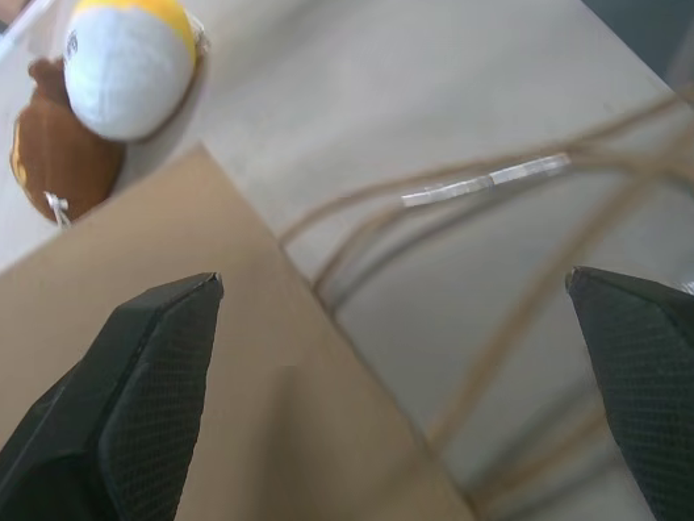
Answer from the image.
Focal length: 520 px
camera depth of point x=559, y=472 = 10 centimetres
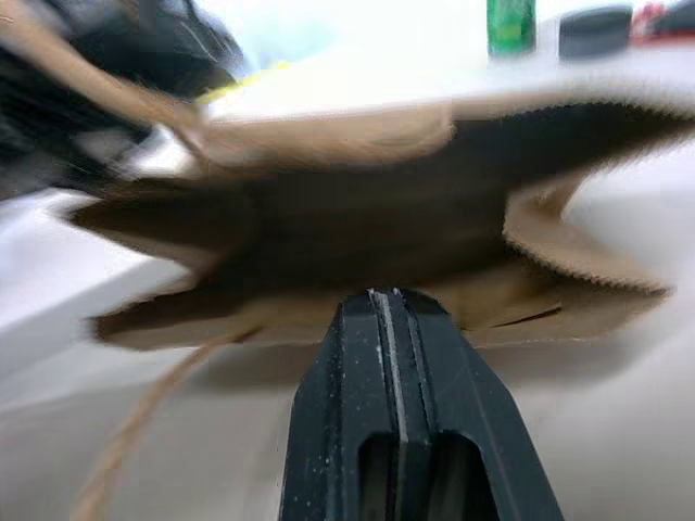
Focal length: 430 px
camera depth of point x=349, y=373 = 6 centimetres
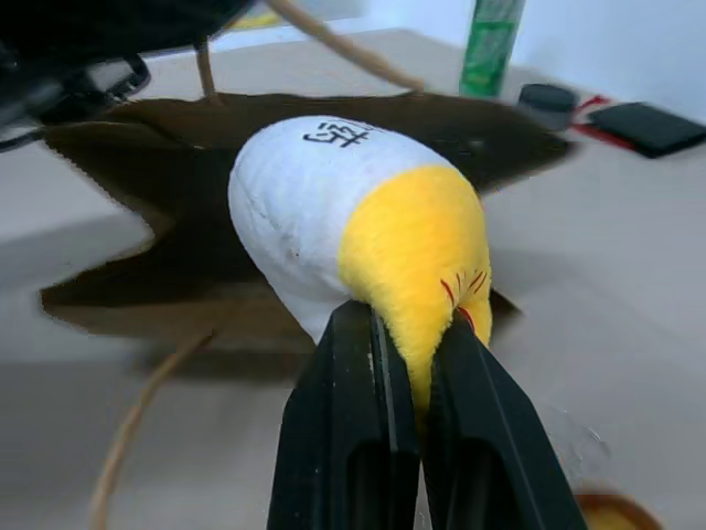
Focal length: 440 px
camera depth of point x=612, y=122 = 50 centimetres
